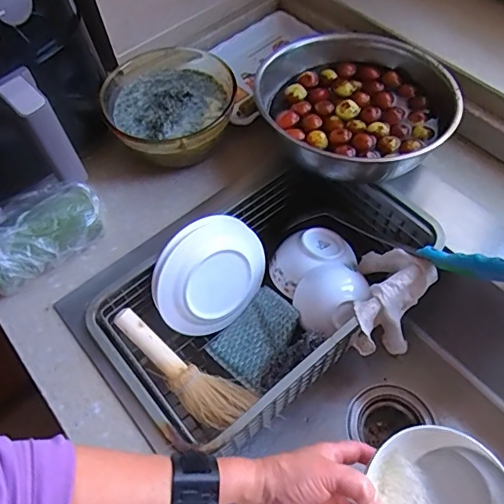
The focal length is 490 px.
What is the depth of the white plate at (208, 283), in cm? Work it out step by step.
Opposite edges: (208, 215), (208, 335)
Real span ≈ 14.6 cm
Apparent span = 335 - 215 = 120 px
Depth = focal length * real span / apparent span = 490 * 14.6 / 120 = 59.6 cm
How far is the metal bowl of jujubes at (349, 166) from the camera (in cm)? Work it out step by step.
Opposite edges: (256, 106), (463, 106)
Real span ≈ 26.0 cm
Apparent span = 463 - 256 = 207 px
Depth = focal length * real span / apparent span = 490 * 26.0 / 207 = 61.5 cm
